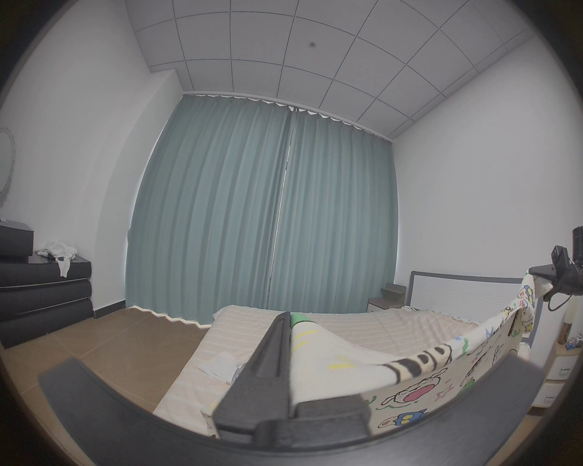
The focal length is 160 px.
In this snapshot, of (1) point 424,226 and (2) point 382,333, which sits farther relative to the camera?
(1) point 424,226

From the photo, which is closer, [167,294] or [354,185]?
[167,294]

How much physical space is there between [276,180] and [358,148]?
1311 mm

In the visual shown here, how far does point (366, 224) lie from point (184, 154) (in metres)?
2.366

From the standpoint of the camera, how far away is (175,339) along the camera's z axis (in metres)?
1.056

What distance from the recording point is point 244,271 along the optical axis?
1527 millimetres

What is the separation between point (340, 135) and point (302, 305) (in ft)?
7.427

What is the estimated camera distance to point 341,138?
1.935m

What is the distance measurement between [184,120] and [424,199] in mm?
3194

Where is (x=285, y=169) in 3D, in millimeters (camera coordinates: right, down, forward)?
(-65, -722, 1713)

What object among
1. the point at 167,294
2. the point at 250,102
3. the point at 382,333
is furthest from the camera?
the point at 250,102

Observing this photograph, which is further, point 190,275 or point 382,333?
point 190,275

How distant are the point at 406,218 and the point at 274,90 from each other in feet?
8.012

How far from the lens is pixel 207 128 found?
5.191ft

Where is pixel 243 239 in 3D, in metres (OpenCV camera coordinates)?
(-0.479, 0.064, 1.557)

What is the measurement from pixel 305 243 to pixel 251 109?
1.873 meters

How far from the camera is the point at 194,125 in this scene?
1550mm

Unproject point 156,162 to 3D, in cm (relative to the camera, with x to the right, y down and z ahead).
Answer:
(-160.3, -84.5, 141.9)

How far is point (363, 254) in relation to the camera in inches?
71.58

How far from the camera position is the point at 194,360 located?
487 millimetres

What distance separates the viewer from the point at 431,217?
142.5cm

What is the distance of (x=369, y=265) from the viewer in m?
1.828

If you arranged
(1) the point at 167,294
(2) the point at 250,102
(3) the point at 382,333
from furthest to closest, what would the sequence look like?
(2) the point at 250,102 → (1) the point at 167,294 → (3) the point at 382,333
